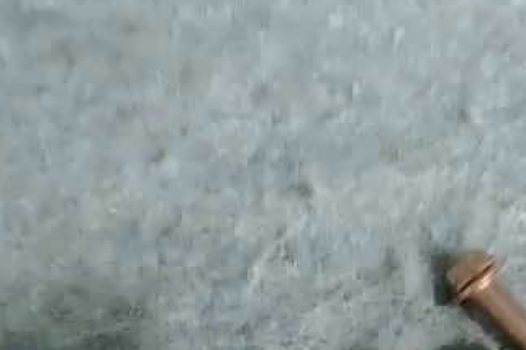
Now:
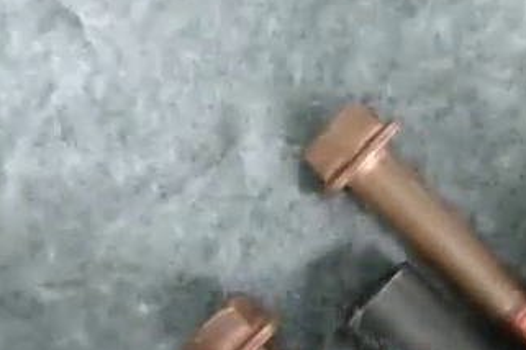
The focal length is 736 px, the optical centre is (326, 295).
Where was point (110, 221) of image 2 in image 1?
[311, 310]
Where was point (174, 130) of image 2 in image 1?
[356, 260]
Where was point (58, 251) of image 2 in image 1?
[277, 324]
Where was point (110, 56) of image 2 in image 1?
[321, 215]
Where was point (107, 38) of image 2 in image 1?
[320, 204]
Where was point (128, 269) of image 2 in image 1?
[319, 340]
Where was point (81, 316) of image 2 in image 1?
out of view
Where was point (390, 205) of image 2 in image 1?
[495, 311]
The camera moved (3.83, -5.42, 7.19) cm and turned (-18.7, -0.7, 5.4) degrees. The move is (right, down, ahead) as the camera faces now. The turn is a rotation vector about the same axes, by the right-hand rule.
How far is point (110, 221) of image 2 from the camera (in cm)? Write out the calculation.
Same point in image 1: (311, 310)
Lens distortion: small
Without the rotation = (311, 310) rotated by (18.7, 0.7, -5.4) degrees = (309, 64)
Parallax in x = 309 − 110 = 199 px
Pixels from centre = 309 − 326 = -17 px
Depth = (focal length × move right − pixels from centre × move ahead) / parallax = (736 × 3.83 − (-17) × 7.19) / 199 = (2818.88 − (-122.23)) / 199 = 2941.11 / 199 = 14.8 cm
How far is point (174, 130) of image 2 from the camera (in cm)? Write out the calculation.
Same point in image 1: (356, 260)
Lens distortion: small
Without the rotation = (356, 260) rotated by (18.7, 0.7, -5.4) degrees = (352, 3)
Parallax in x = 352 − 174 = 178 px
Pixels from centre = 352 − 326 = 26 px
Depth = (focal length × move right − pixels from centre × move ahead) / parallax = (736 × 3.83 − 26 × 7.19) / 178 = (2818.88 − 186.94) / 178 = 2631.94 / 178 = 14.8 cm
